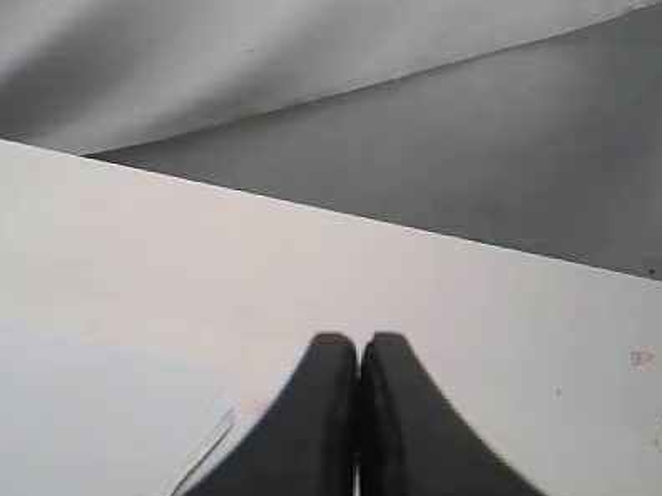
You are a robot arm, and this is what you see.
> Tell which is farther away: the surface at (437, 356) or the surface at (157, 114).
The farther one is the surface at (157, 114).
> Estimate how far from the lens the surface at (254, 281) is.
That's 64 centimeters.
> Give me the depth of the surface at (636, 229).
Somewhere near 95 centimeters.
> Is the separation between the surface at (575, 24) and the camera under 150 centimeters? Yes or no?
Yes.
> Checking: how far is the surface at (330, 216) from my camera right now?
The depth is 77 centimeters.
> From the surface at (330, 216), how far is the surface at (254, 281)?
Around 16 centimeters, point to point.
